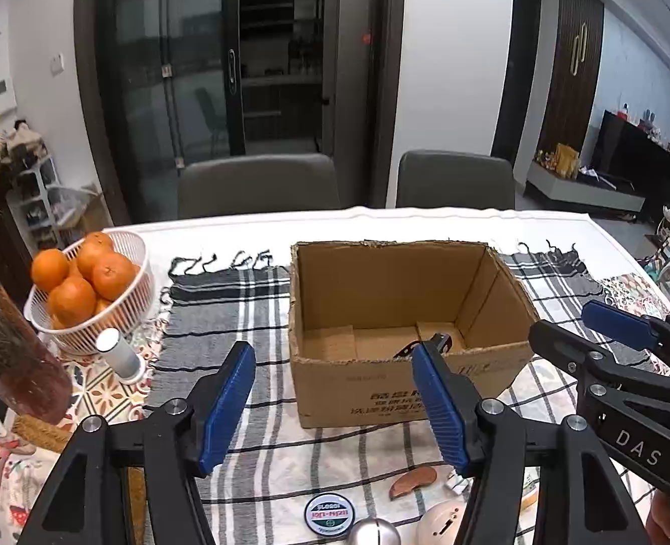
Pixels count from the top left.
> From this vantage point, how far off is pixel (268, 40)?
2.55 m
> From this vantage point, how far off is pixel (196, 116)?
1.28 m
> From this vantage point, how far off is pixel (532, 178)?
2.38 m
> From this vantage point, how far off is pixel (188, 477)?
0.06 m
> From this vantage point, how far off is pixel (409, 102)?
1.27 m
